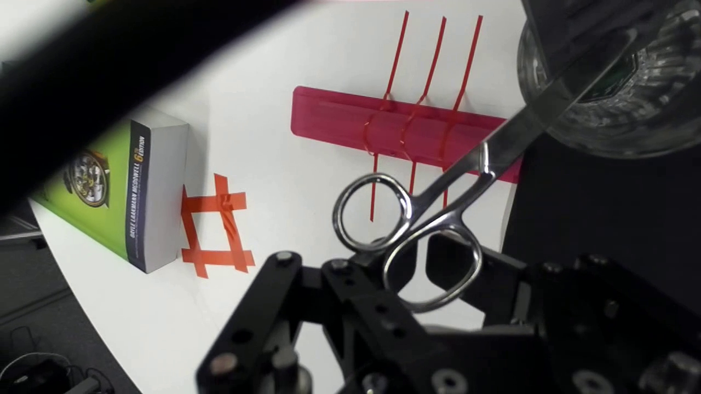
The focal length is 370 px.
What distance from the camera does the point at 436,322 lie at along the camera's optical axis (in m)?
0.33

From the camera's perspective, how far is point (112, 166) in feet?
1.32

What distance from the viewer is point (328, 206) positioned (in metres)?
0.35

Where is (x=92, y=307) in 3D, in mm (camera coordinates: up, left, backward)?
(-175, 397, -591)

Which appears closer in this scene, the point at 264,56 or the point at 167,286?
the point at 264,56

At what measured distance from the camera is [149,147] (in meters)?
0.37

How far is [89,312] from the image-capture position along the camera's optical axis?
1.981 ft

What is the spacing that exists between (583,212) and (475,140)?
0.09m

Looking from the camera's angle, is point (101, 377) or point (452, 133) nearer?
point (452, 133)

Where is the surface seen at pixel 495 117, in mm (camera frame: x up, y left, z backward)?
(56, -107, -268)

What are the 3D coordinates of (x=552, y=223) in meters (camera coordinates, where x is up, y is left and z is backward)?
(-0.019, -0.148, -0.267)

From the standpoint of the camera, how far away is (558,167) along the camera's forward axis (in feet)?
0.84

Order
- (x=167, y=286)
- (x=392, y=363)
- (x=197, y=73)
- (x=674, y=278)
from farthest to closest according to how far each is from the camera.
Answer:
(x=167, y=286) → (x=197, y=73) → (x=674, y=278) → (x=392, y=363)

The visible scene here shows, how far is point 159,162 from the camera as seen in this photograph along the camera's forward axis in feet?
1.27

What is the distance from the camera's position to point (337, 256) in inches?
14.10

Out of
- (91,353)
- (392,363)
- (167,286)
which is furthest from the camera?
(91,353)

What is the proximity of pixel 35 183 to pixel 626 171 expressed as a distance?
620 mm

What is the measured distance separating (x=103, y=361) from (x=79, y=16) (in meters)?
2.35

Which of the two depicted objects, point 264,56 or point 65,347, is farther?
point 65,347

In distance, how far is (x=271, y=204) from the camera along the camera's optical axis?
380mm

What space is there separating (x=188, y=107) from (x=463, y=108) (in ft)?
0.92

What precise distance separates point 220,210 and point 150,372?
13.13 inches

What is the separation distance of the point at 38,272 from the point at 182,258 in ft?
8.35
